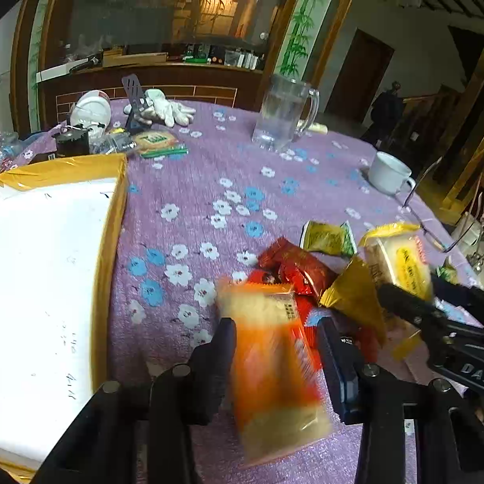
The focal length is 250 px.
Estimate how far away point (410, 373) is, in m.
0.20
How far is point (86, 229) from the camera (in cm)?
19.7
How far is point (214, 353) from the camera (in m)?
0.09
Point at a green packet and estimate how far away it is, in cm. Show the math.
Position in the image: (328, 238)
Endpoints: (326, 254), (332, 224)
Apparent size = √((332 - 326)² + (254 - 224)²) = 31 px
Physical size ≈ 3.6 cm
Distance = focal length · physical size / apparent size = 250 · 3.6 / 31 = 29.0 cm
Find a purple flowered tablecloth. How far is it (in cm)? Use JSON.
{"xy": [208, 167], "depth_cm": 33.7}
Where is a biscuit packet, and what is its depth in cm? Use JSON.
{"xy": [400, 257], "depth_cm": 17.1}
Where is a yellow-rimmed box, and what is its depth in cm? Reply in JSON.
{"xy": [114, 222], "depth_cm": 18.6}
